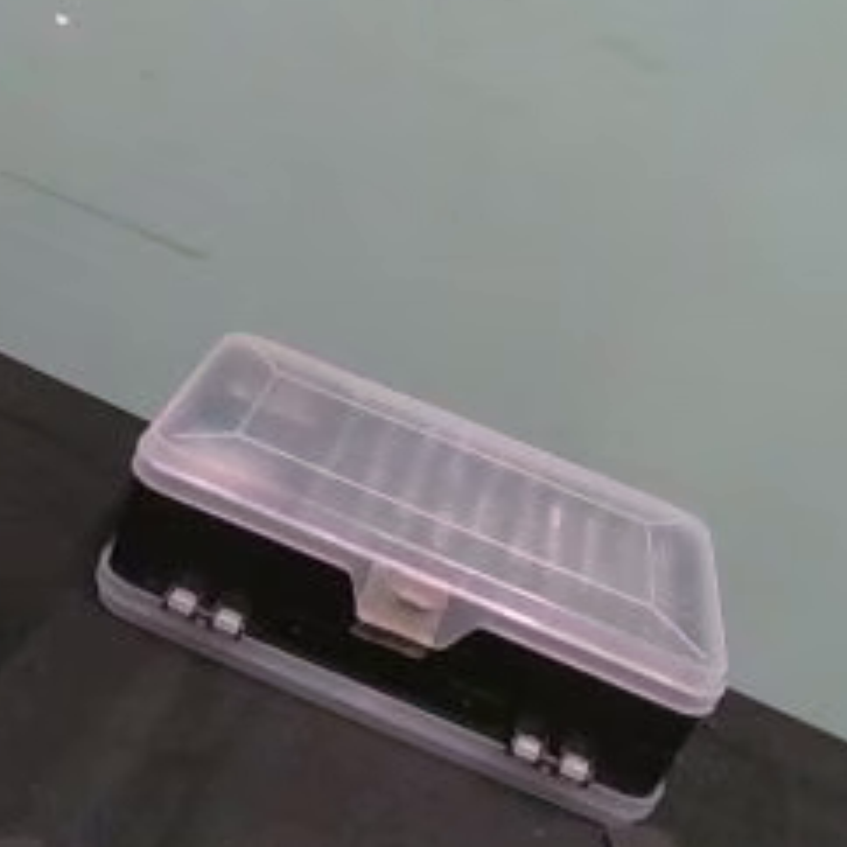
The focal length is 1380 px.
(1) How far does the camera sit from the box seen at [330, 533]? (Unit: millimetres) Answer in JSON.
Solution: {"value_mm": 334}
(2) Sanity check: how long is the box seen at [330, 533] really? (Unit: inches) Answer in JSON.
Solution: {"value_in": 5.9}
